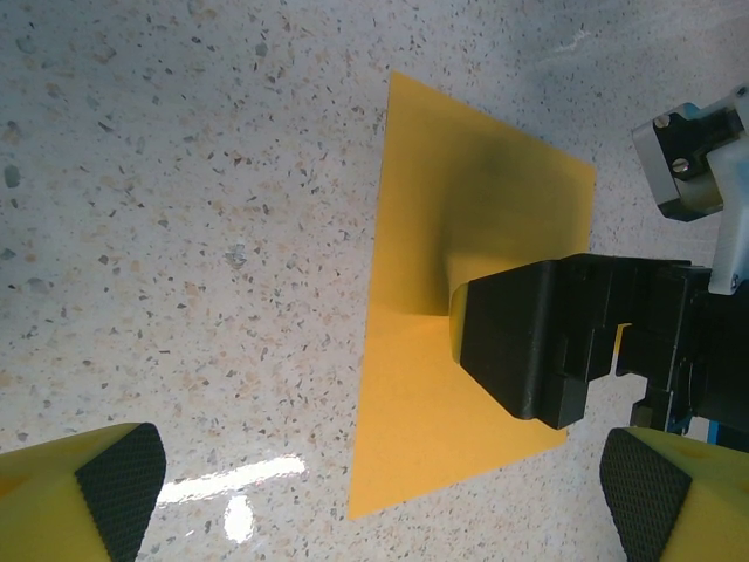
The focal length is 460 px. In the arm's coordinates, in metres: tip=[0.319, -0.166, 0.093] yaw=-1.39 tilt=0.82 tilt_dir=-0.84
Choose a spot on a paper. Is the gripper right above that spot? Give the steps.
Paper: at (480, 199)
Going straight down, the gripper lands at: (218, 366)
Offset right in the picture ≈ 0.141 m
Offset up in the picture ≈ 0.065 m
Picture right, in the arm's axes = (cos(yaw), sin(yaw)) = (cos(-1.39), sin(-1.39)) = (0.180, -0.984)
Picture up, in the arm's axes = (-sin(yaw), cos(yaw)) = (0.984, 0.180)
Move = offset right * picture right + offset up * picture up = 0.141 * (0.180, -0.984) + 0.065 * (0.984, 0.180) = (0.089, -0.127) m
Goal = tip + move = (0.319, -0.166) + (0.089, -0.127) = (0.408, -0.293) m
Length of the move = sqrt(0.089^2 + (-0.127)^2) = 0.155 m
Lined up (within 0.02 m)? 0.155 >= 0.02, so no
